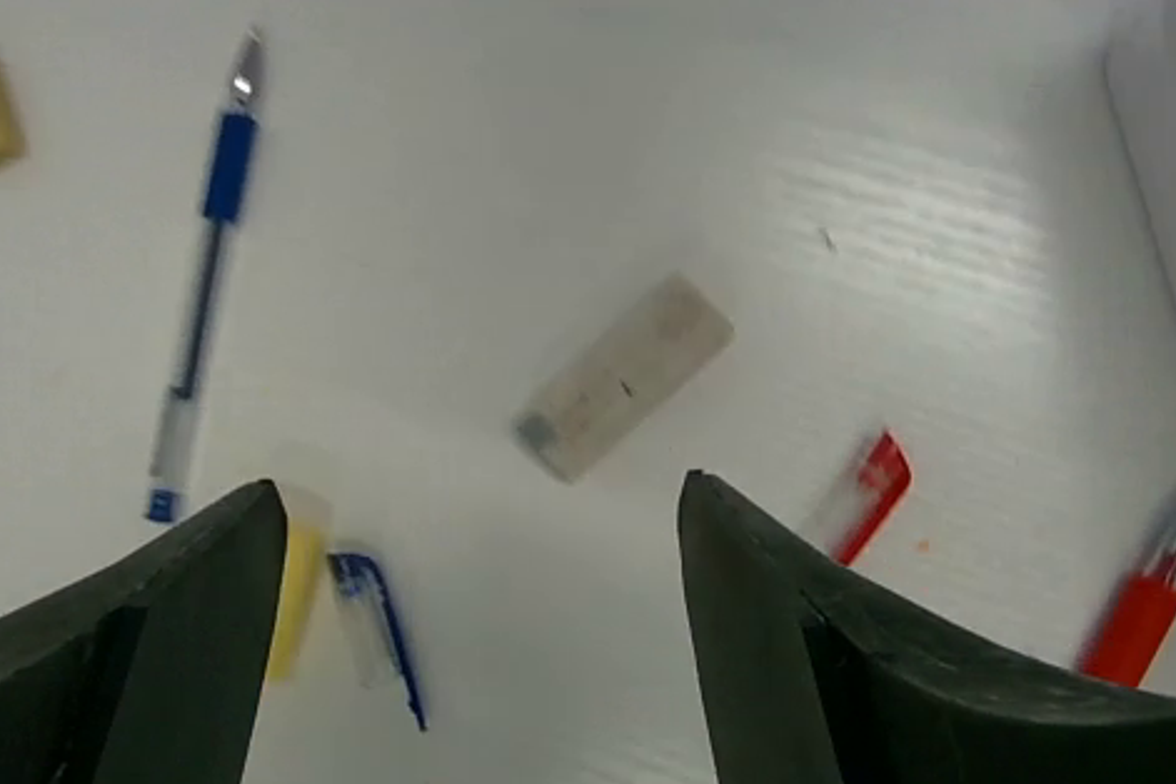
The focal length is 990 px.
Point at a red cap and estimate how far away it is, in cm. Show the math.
Location: (870, 493)
Edges: (837, 478), (889, 513)
Size in the image = sqrt((889 - 837)^2 + (513 - 478)^2) = 63 px
Real size: about 1.4 cm
Depth = focal length * real size / size in the image = 990 * 1.4 / 63 = 22.0 cm
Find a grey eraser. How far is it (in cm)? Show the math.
Location: (622, 375)
Edges: (532, 459), (707, 299)
Size in the image = sqrt((707 - 532)^2 + (459 - 299)^2) = 237 px
Real size: about 5.9 cm
Depth = focal length * real size / size in the image = 990 * 5.9 / 237 = 24.6 cm
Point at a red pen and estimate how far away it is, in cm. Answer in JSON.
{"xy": [1144, 607], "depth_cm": 21.2}
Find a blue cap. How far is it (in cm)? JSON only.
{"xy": [375, 630], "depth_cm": 25.7}
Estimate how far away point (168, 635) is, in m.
0.101
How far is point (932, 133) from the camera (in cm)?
23.3
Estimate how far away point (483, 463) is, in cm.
25.3
